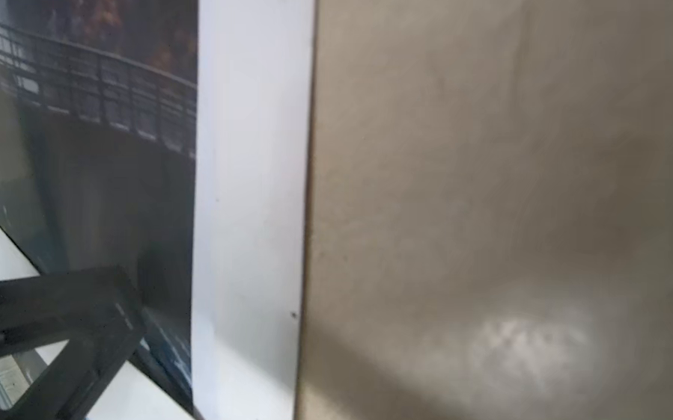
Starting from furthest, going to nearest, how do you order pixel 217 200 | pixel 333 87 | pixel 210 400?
pixel 210 400 > pixel 217 200 > pixel 333 87

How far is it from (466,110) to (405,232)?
19 mm

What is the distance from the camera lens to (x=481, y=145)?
0.069 meters

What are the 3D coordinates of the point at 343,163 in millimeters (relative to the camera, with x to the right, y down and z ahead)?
(0, -7, 84)

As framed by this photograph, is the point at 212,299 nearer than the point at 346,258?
No

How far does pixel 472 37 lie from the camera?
67 millimetres

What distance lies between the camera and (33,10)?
0.481ft

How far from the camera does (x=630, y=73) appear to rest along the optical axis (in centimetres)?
5.9

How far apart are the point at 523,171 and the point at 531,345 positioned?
2.1 cm

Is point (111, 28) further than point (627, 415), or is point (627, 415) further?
point (111, 28)

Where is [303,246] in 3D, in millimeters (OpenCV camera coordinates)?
(-7, 6, 93)

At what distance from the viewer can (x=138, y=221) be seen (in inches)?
5.16

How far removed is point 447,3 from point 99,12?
0.092 meters

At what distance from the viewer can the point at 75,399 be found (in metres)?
0.117

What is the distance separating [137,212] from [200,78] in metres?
0.049

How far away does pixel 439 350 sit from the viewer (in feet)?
0.263

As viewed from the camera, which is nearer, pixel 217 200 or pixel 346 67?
pixel 346 67

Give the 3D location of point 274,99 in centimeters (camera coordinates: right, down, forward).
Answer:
(-1.2, -1.8, 8.9)

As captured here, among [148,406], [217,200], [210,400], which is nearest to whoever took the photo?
[217,200]

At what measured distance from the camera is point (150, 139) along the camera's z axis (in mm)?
117

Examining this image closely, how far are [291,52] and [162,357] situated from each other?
9.6 centimetres

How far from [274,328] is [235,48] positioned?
0.052 m

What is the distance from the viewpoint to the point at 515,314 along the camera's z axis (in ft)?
0.235
